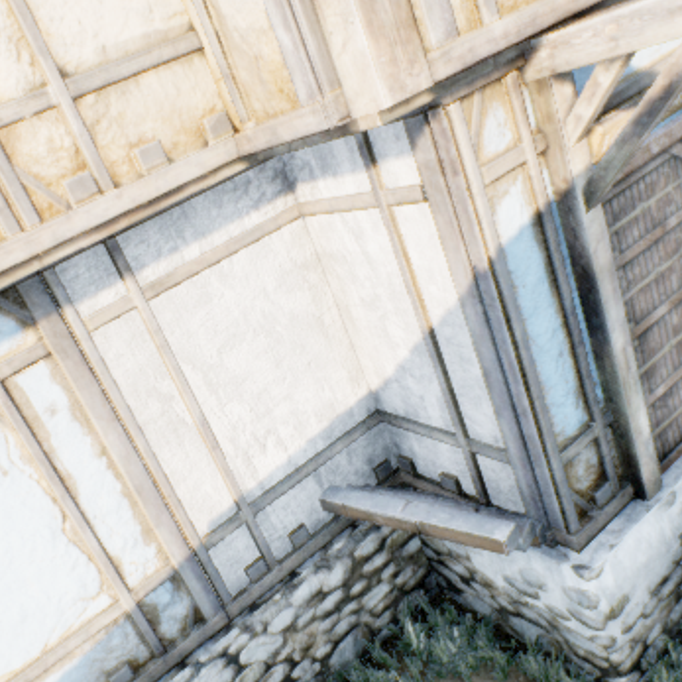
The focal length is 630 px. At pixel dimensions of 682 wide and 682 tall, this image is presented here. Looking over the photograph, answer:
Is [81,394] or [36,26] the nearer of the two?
[36,26]

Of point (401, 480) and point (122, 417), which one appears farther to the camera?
point (401, 480)

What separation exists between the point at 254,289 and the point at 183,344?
0.66 meters

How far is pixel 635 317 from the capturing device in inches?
168

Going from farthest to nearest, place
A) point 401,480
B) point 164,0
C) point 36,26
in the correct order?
point 401,480 > point 164,0 > point 36,26

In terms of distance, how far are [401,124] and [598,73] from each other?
0.94 meters

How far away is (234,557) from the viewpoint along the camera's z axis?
458cm

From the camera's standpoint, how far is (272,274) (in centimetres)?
452

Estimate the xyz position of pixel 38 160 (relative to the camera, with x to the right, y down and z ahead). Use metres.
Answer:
(-1.52, -0.91, 2.97)

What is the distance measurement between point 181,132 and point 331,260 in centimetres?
158

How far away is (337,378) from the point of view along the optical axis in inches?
195

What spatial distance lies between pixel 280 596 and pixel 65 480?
1885mm

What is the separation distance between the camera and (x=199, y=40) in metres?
3.37

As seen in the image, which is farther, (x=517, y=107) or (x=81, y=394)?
(x=81, y=394)

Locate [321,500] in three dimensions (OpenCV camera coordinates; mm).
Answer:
(-179, 1218, 4826)

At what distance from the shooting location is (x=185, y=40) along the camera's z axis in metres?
3.32

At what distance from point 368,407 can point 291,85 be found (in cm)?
284

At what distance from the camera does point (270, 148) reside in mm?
3314

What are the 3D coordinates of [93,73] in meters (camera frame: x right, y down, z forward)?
(-1.26, -1.36, 3.05)

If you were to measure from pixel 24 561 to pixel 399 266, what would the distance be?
2.99 metres

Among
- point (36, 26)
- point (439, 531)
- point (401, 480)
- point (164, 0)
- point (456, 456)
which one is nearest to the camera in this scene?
point (36, 26)

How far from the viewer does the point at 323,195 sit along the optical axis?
4308 millimetres

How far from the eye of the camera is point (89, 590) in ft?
12.9
